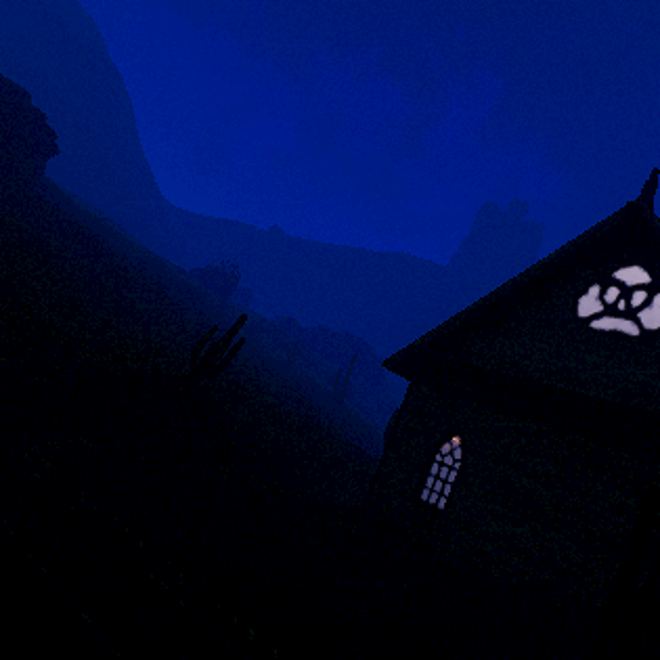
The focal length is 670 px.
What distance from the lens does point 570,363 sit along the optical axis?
1587 cm

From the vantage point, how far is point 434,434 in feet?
58.2

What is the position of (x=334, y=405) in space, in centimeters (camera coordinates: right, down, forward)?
(53, 650, 5756)

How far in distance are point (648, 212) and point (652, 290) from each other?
5.72 ft

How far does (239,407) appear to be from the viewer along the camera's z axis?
2336 centimetres

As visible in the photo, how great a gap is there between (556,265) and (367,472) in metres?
14.3

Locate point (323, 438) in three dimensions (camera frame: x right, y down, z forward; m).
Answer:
(-0.18, 4.54, 27.99)

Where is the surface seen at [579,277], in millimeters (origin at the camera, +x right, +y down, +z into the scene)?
(6216, -1273, 16566)

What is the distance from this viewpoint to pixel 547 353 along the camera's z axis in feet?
53.8

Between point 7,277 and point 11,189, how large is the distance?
18592 millimetres

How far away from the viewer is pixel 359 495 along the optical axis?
84.7 ft

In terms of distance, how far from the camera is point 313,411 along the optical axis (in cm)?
4046

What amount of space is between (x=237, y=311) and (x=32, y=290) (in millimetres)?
50512

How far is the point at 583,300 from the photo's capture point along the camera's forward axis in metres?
17.8

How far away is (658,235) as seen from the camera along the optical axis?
14743mm

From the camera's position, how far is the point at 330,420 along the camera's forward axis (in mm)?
46535
